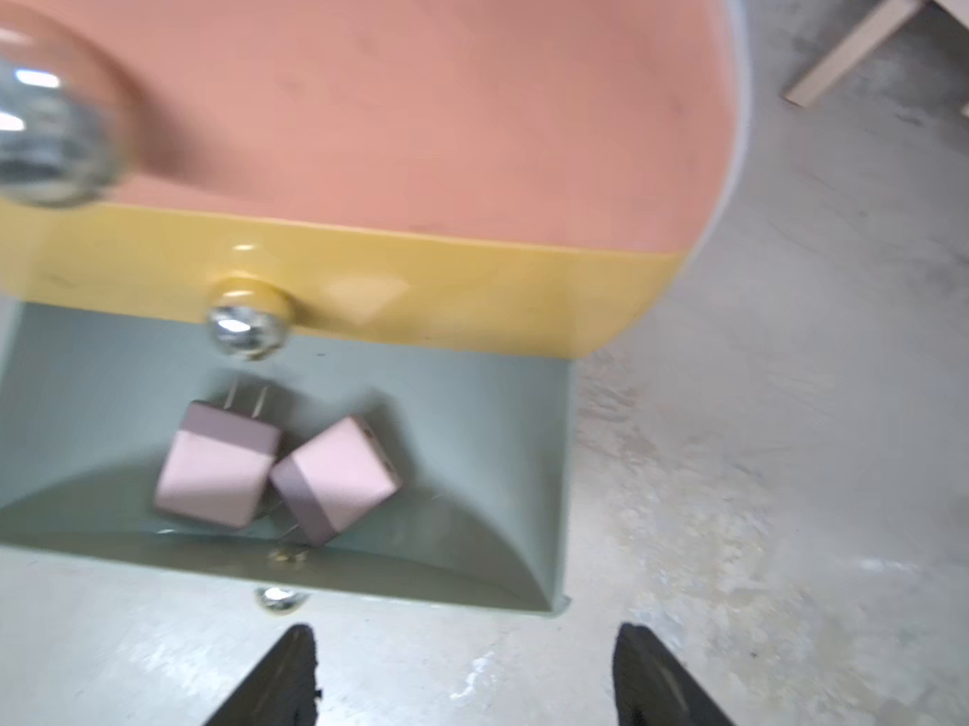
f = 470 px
axial distance tip to the dusty pink plug near <338, 474> (metres) = 0.117
fingertips to the knob near <20, 100> (metres) = 0.114
L/R of the dusty pink plug near <338, 474> w.r.t. gripper = left
